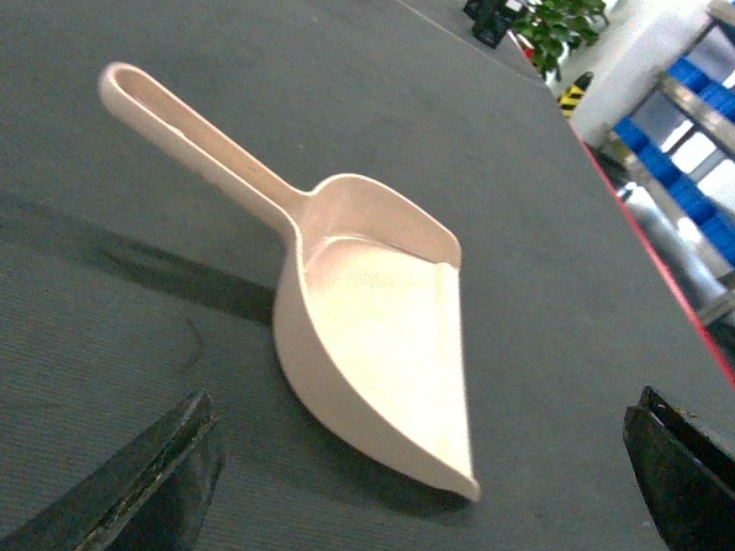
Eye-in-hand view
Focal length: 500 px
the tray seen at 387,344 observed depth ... 36.7 cm
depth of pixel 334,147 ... 55.0 cm
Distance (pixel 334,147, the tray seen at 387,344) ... 27.1 cm
